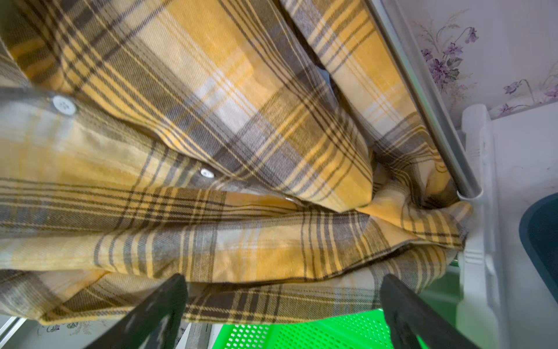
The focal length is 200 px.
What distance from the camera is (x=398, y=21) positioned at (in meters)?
0.158

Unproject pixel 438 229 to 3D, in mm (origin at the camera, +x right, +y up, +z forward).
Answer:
(172, -57, 214)

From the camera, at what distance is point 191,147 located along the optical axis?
16.3 cm

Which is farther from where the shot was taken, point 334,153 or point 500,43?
point 500,43

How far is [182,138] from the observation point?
0.158 metres

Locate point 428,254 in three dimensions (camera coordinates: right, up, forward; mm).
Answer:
(162, -83, 214)

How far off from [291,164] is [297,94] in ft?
0.182

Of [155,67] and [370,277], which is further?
[370,277]

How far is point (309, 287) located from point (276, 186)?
9.5 cm

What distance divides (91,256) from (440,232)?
1.099ft

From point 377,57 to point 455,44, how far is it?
30.3cm

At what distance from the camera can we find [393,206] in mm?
216

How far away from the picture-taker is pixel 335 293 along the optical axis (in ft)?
0.615

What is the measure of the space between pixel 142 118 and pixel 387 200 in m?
0.246

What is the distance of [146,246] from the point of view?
0.570ft

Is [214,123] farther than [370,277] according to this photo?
No

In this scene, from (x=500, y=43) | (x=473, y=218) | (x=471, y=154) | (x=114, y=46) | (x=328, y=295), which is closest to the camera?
(x=114, y=46)

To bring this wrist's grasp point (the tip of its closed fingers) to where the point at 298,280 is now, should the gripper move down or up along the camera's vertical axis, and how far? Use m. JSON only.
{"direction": "down", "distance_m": 0.047}

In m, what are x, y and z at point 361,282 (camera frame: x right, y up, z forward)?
(0.079, -0.099, 0.191)

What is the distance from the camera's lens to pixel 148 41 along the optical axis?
0.136 metres

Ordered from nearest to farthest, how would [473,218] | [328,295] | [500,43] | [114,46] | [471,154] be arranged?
[114,46]
[328,295]
[473,218]
[471,154]
[500,43]

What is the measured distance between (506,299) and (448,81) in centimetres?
35.4

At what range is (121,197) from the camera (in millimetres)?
180

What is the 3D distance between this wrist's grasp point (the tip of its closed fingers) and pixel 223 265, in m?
0.112

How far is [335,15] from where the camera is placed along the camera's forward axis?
0.164 meters

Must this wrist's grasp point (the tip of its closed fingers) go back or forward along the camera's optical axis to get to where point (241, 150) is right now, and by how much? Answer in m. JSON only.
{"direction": "forward", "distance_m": 0.073}

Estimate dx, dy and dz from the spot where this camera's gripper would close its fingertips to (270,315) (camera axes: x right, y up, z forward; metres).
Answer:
(-0.010, -0.069, 0.081)
